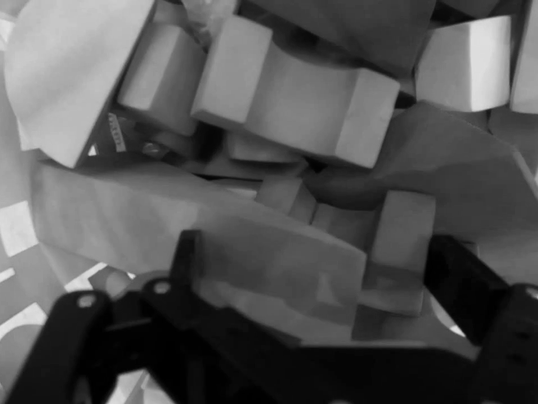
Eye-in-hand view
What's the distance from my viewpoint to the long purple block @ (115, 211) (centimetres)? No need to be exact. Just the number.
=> 16
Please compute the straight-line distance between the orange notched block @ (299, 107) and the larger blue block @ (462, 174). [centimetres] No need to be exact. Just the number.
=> 6
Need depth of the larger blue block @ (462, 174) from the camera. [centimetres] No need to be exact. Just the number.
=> 16
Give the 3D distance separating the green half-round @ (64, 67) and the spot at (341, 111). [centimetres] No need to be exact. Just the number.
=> 10
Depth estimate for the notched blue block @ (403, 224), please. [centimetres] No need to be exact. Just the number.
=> 16
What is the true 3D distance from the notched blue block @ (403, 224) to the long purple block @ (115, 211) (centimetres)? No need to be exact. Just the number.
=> 11
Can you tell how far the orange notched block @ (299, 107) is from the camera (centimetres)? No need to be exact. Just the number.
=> 16
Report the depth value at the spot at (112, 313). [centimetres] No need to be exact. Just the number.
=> 11
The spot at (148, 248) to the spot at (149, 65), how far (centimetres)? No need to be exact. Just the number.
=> 7
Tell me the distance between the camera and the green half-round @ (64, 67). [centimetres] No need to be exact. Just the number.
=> 14
